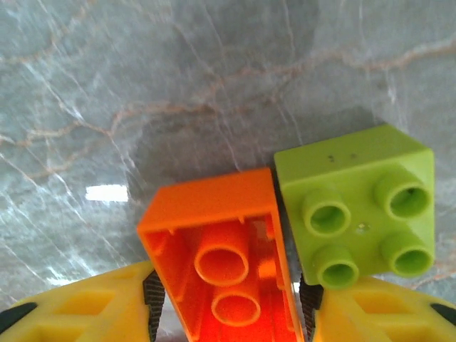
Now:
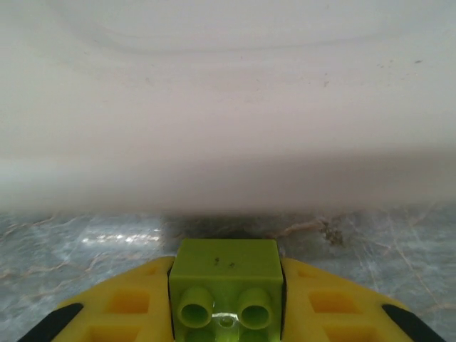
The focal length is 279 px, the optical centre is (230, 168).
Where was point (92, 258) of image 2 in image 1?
[115, 113]
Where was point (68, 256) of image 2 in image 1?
[82, 111]
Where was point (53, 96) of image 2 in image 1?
out of view
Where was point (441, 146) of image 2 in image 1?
out of view
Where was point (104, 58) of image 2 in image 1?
out of view
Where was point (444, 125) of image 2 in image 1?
out of view
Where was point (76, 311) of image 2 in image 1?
on the gripper
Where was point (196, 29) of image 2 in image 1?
out of view
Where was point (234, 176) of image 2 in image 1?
out of view
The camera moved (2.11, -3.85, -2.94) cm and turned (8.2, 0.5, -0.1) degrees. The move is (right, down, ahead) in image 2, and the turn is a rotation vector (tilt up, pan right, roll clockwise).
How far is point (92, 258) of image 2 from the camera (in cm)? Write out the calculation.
Same point in image 1: (115, 113)
Lens distortion: small
Without the rotation = (115, 113) rotated by (-8.2, -0.5, 0.1) degrees = (114, 153)
Disparity in y = 153 - 258 = -105 px
Pixels from centre = 153 - 168 = -15 px
Depth = (focal length * move down - pixels from centre * move ahead) / disparity = (279 * (-3.85) - (-15) * (-2.94)) / (-105) = (-1074.15 - 44.1) / (-105) = -1118.25 / (-105) = 10.7 cm
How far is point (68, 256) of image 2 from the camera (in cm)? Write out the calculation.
Same point in image 1: (82, 111)
Lens distortion: small
Without the rotation = (82, 111) rotated by (-8.2, -0.5, 0.1) degrees = (82, 151)
Disparity in y = 151 - 256 = -105 px
Pixels from centre = 151 - 168 = -17 px
Depth = (focal length * move down - pixels from centre * move ahead) / disparity = (279 * (-3.85) - (-17) * (-2.94)) / (-105) = (-1074.15 - 49.98) / (-105) = -1124.13 / (-105) = 10.7 cm
